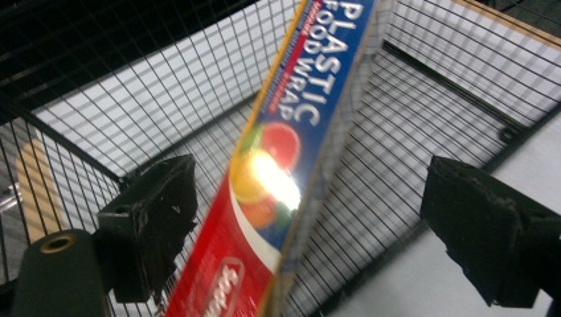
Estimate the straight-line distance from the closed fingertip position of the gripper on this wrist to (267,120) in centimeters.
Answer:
6.7

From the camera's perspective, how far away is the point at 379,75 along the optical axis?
0.303m

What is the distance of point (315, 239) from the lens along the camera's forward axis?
0.228m

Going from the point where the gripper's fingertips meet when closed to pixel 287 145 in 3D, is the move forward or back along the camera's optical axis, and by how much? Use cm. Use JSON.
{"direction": "forward", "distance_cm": 5.1}

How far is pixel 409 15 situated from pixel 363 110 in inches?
5.95

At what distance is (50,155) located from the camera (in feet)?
1.014

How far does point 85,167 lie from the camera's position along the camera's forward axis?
0.295 meters

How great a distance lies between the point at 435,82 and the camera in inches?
11.36

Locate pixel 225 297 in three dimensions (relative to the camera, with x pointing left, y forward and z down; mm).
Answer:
(28, 148, 72)

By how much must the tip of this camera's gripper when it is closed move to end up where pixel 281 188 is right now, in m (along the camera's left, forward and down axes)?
(0.008, 0.045, 0.010)

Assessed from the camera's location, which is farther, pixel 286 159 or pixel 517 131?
pixel 517 131

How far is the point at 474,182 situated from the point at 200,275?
13.8 centimetres

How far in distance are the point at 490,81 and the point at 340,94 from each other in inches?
8.39

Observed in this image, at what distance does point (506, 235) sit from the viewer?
6.1cm

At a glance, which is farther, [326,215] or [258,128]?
[326,215]

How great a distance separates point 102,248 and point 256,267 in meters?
0.095

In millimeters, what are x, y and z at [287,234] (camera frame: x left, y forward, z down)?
(-4, 149, 40)

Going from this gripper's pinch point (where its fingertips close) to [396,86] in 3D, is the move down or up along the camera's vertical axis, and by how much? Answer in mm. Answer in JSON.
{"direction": "up", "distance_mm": 80}

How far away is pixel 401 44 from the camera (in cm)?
31.9

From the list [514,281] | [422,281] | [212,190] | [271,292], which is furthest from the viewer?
[212,190]

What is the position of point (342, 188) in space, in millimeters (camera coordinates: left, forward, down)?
(-53, 247, 26)

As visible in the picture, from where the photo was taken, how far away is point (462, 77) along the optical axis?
28.7cm

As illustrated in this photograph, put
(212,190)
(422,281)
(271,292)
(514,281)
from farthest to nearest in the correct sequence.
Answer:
(212,190), (422,281), (271,292), (514,281)

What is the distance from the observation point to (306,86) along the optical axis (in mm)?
169

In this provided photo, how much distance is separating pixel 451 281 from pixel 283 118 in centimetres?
16.7

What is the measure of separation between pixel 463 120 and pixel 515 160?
52mm
